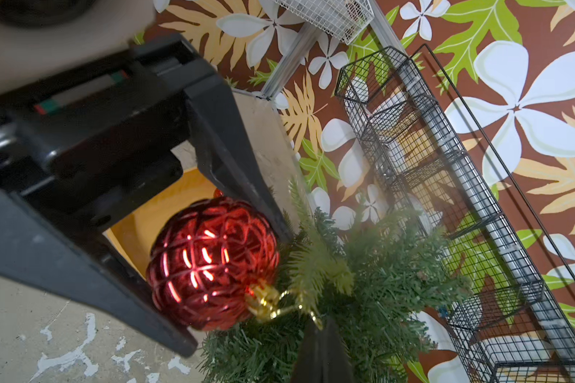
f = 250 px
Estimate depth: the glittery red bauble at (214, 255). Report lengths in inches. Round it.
4 inches.
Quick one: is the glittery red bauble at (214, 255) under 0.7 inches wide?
No.
